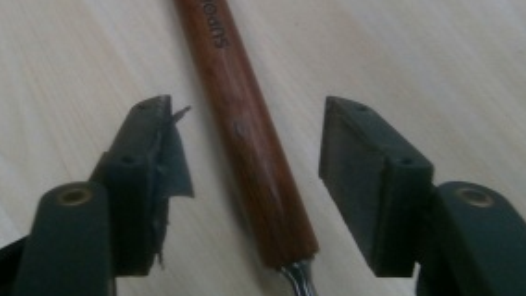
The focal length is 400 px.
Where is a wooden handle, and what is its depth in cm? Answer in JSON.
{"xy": [230, 76], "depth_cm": 13.0}
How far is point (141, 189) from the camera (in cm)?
7.2
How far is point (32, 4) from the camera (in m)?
0.15
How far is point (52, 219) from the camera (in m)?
0.06
